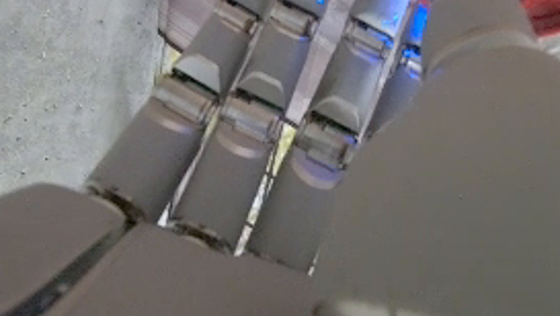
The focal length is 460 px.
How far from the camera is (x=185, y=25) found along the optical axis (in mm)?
616

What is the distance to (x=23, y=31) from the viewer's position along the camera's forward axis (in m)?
0.54

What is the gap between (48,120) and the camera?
2.013ft

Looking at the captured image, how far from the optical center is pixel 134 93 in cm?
80.6

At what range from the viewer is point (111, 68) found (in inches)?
28.37

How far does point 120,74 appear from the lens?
746 mm

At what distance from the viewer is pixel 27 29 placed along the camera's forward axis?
21.34 inches

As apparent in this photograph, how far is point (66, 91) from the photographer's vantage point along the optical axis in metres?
0.64
